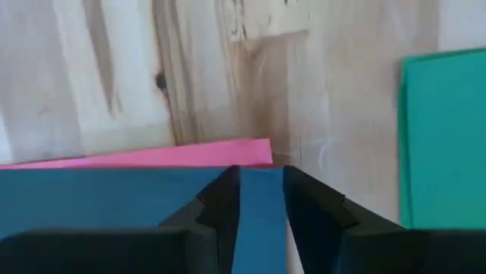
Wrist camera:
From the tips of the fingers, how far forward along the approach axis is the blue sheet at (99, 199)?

0.017 m.

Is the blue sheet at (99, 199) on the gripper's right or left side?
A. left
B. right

A

